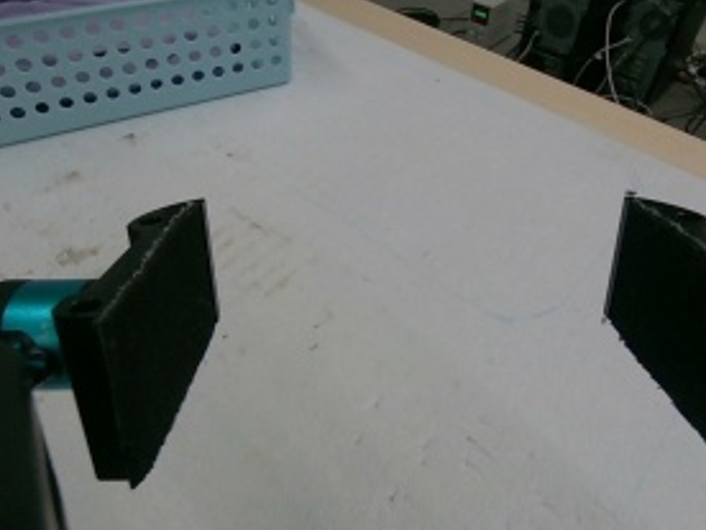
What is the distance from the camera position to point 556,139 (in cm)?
40.2

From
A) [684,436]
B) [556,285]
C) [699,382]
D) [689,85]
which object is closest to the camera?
[699,382]

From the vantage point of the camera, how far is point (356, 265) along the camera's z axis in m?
0.31

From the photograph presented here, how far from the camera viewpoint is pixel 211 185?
356mm

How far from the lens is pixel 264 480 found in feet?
0.75

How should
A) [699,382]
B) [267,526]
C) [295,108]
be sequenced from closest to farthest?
[699,382] < [267,526] < [295,108]

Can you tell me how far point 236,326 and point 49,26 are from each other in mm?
228

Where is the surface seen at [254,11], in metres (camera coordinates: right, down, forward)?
(-0.070, -0.180, 0.396)

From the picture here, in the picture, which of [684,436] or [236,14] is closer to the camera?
[684,436]

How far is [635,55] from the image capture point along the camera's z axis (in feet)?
5.04

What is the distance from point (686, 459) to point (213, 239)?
26.1 cm

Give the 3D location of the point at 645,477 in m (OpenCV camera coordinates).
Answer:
(0.124, 0.090, 0.232)

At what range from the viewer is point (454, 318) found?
28.7 cm

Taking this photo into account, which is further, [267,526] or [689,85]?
[689,85]

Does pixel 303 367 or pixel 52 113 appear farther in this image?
pixel 52 113

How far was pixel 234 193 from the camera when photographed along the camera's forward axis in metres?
0.35

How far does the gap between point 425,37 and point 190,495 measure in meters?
0.46

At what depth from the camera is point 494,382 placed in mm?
262

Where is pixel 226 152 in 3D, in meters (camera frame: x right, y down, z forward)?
(-0.086, -0.077, 0.381)

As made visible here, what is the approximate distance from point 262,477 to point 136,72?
0.29m

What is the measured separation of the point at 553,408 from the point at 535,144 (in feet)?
0.70

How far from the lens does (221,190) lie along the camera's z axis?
352mm

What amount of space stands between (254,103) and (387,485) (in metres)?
0.30
